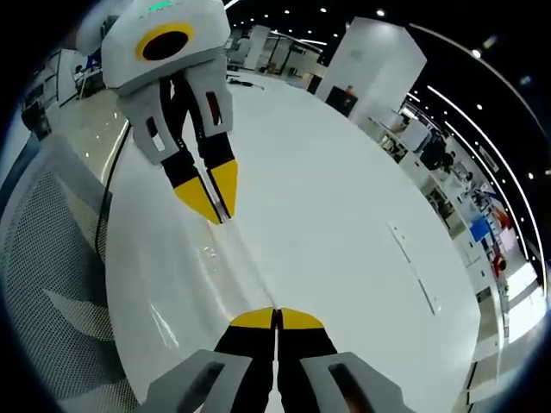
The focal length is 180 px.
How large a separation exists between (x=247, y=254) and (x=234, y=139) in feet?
1.007

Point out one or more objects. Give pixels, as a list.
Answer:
- chair [51, 258]

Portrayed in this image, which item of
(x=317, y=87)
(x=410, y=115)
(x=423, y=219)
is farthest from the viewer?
(x=410, y=115)

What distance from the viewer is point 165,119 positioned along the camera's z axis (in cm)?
10.3

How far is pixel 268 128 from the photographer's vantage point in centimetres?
52.7

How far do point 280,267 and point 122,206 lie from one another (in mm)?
265

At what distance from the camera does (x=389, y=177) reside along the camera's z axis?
65.3 centimetres

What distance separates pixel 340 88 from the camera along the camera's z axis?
2.224 metres

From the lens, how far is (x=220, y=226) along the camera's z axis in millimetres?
256

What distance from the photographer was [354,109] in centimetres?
209.7

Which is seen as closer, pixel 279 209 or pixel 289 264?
pixel 289 264

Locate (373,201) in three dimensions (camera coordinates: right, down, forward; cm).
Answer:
(27.6, -1.8, 46.0)

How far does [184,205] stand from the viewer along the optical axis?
10.10 inches

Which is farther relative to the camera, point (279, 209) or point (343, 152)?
point (343, 152)

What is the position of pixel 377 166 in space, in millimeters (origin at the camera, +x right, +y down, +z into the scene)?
(425, -172, 669)

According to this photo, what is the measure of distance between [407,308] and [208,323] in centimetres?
36.7

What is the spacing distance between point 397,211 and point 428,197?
3.771 m

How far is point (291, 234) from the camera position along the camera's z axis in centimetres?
29.0
